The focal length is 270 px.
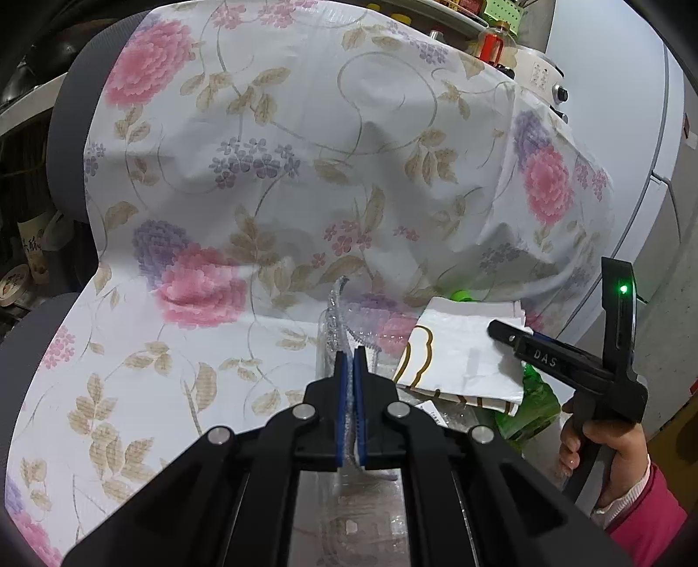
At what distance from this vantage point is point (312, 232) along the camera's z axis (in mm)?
240

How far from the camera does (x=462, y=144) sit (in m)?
0.221

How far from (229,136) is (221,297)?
162 millimetres

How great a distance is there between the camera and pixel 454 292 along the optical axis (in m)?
0.341

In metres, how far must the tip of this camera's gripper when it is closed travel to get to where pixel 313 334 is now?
0.152

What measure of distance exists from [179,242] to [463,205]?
297mm

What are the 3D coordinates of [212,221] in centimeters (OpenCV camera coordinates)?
(-12.5, -6.7, 21.9)

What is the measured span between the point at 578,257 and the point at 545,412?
0.949ft

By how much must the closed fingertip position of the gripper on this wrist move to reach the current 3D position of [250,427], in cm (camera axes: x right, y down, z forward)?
(-7.2, 6.2, 4.0)

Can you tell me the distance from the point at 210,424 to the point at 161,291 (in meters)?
0.168

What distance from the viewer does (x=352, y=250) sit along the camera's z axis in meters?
0.265

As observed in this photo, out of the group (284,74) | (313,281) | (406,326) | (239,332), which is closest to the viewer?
(284,74)

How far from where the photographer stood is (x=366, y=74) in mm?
173

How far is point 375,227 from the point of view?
0.255 meters

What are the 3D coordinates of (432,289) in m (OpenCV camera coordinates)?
(0.107, -0.006, 0.331)

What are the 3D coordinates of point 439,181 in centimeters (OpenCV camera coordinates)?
(8.8, -11.0, 23.5)

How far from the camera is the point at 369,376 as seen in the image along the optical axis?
0.328 ft

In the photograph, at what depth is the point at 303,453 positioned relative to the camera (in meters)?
0.064

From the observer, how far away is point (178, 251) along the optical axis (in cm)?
23.6

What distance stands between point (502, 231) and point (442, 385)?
198mm

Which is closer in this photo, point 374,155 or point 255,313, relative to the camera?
point 374,155

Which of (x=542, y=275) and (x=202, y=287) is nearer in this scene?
(x=202, y=287)

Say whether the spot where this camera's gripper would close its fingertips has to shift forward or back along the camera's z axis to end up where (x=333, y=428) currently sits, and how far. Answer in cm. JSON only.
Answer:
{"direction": "back", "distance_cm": 5.7}

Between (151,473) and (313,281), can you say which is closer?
(151,473)

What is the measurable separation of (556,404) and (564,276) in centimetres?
25.2

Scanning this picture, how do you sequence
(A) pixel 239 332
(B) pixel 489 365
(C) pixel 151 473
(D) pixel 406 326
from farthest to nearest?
(D) pixel 406 326
(A) pixel 239 332
(B) pixel 489 365
(C) pixel 151 473

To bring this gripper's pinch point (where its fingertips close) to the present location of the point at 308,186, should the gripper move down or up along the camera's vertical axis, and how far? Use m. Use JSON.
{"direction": "up", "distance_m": 0.125}
